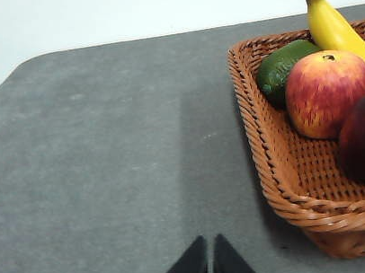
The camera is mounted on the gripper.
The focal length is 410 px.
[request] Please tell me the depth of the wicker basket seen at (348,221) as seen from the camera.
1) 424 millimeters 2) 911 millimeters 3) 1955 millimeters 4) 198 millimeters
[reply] 4)
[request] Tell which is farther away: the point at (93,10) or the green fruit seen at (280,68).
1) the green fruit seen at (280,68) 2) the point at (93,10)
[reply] 2)
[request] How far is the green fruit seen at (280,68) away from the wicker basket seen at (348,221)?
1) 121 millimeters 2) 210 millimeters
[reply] 2)
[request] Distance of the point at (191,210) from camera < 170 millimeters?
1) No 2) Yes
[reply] 1)
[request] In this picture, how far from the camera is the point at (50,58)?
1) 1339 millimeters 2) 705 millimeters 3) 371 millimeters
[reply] 2)
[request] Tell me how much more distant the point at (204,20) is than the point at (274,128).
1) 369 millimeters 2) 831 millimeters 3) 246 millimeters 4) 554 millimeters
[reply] 1)
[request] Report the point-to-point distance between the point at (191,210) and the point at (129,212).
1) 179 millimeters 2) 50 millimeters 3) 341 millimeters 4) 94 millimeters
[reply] 2)
